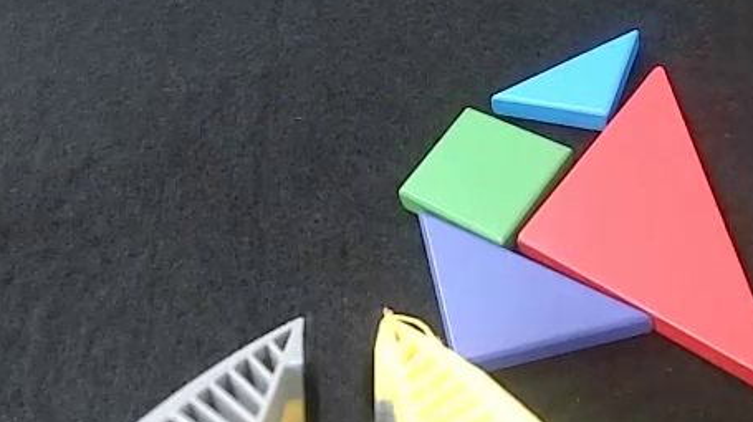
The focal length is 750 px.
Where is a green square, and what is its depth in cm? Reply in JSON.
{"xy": [487, 169], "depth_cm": 20.7}
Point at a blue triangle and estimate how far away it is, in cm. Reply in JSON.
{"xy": [570, 88], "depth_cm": 21.9}
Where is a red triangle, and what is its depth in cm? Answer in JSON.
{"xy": [652, 227], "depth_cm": 18.8}
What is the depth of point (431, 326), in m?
0.20
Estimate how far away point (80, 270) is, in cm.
24.2
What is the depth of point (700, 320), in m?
0.17
